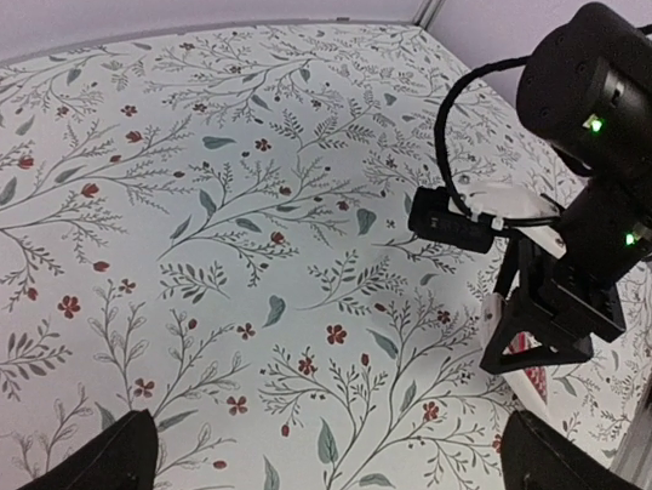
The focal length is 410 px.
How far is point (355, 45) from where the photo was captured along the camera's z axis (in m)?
0.590

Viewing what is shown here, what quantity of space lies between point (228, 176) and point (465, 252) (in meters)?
0.245

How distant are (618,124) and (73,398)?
1.083 feet

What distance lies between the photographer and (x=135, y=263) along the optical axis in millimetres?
286

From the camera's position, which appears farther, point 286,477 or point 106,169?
point 106,169

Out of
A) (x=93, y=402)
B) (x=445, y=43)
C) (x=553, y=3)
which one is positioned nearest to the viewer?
(x=93, y=402)

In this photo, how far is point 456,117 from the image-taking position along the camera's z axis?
56.1 centimetres

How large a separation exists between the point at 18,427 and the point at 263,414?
16.5 cm

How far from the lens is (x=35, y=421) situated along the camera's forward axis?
7.92 inches

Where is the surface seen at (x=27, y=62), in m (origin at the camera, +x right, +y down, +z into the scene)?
(-0.345, -0.206, 0.357)

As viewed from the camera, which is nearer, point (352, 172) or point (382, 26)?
point (352, 172)

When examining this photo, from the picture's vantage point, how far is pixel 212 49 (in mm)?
466

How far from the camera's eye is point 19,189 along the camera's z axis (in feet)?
0.920

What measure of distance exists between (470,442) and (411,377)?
7.4 centimetres

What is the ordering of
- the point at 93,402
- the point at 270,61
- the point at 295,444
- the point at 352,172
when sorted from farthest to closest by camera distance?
the point at 270,61 → the point at 352,172 → the point at 295,444 → the point at 93,402

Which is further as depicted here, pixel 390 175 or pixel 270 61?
pixel 270 61

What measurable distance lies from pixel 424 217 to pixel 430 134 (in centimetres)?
31.5

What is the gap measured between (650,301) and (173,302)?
2.091 ft

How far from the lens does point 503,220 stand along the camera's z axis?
22.1 cm

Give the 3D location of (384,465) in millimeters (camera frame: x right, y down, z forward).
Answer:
(41, 156, 263)

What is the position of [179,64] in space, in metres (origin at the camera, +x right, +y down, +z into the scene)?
(-0.171, -0.208, 0.430)

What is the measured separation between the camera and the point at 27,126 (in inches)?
12.40

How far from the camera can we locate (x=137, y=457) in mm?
85
